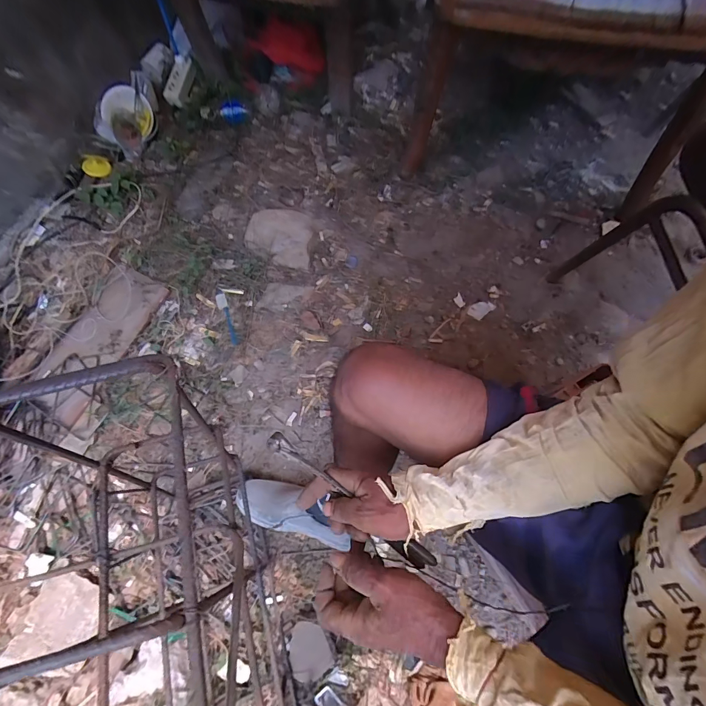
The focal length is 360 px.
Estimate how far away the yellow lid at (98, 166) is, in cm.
108.6
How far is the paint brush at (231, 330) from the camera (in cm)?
93.5
